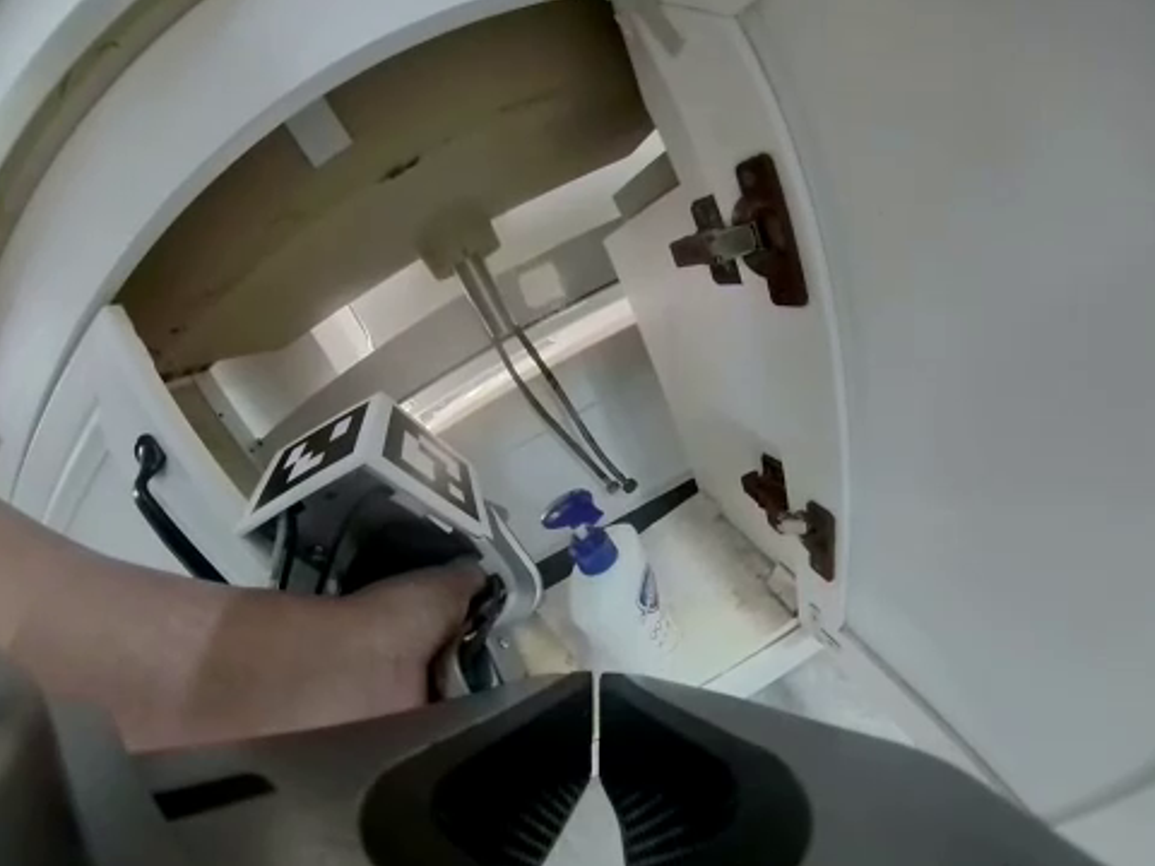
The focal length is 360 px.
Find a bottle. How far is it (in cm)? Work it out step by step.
Pixel: (631, 631)
Edges: (565, 595), (651, 570)
Size in the image = √((651 - 565)² + (595 - 570)²) = 90 px
Actual size ≈ 6.3 cm
Distance from the camera = focal length × actual size / size in the image = 360 × 6.3 / 90 = 25.2 cm
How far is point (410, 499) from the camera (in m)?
0.12
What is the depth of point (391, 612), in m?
0.12
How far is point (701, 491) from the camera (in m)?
0.48
